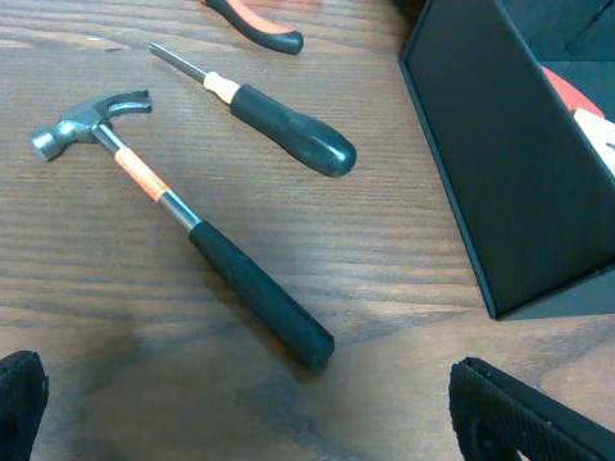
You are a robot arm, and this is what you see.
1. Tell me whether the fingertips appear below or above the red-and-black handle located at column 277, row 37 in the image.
below
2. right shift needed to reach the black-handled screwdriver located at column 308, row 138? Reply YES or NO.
YES
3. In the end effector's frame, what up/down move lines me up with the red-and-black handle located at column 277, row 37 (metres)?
up 0.067 metres
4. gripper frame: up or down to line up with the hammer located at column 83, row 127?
up
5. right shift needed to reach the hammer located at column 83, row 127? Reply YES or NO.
NO
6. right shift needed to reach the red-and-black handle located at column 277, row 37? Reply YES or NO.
YES
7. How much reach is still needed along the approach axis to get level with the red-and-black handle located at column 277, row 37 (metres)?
around 0.222 metres
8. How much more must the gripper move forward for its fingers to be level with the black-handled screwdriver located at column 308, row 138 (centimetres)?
around 14.7 centimetres
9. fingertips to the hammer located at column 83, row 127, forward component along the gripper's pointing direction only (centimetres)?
around 14.7 centimetres
